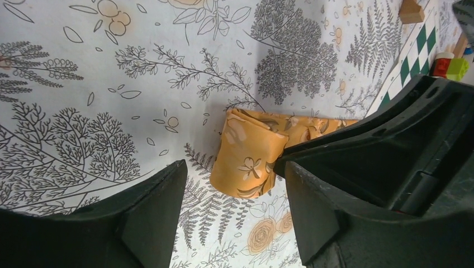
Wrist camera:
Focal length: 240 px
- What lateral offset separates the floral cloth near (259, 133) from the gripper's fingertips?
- Right 16 millimetres.
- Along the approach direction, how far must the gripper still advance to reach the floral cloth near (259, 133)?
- Approx. 22 millimetres.
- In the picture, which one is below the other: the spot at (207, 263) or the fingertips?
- The spot at (207, 263).
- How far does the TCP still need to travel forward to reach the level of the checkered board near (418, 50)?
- Approx. 290 millimetres.
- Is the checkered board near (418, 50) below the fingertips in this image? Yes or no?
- No.
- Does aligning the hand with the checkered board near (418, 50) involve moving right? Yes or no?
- Yes.
